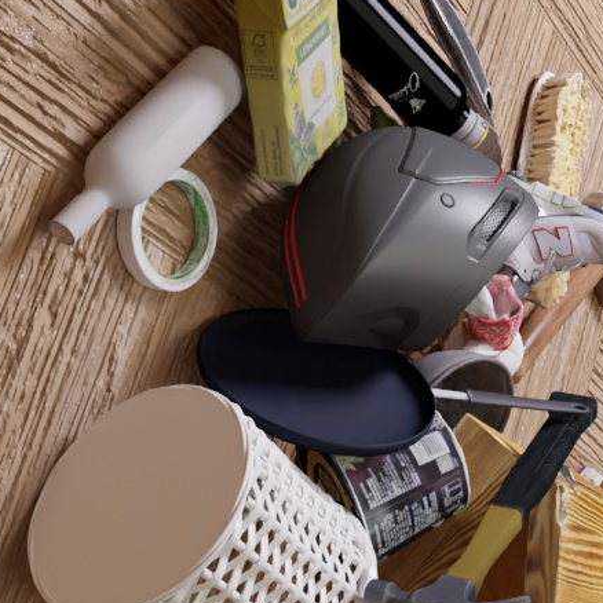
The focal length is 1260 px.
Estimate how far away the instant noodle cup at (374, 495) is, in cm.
108.7
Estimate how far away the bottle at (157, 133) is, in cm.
91.8
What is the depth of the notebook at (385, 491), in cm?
126.4
